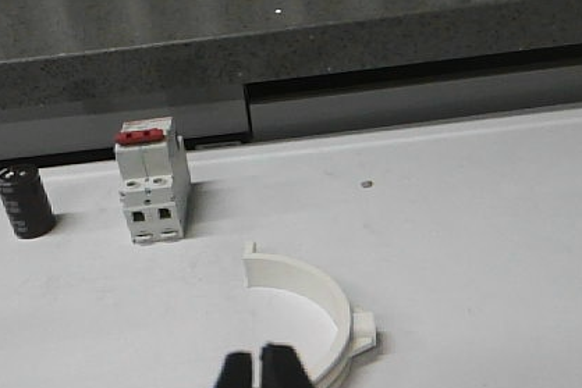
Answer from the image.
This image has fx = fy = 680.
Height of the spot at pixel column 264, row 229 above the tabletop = 0.0 cm
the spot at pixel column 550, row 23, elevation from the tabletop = 7.3 cm
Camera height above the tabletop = 24.6 cm
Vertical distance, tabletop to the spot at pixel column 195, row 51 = 8.7 cm
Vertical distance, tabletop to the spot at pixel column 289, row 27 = 9.5 cm
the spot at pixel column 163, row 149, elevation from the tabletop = 6.1 cm
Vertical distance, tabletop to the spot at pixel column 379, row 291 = 0.0 cm
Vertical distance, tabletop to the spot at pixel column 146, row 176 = 4.4 cm
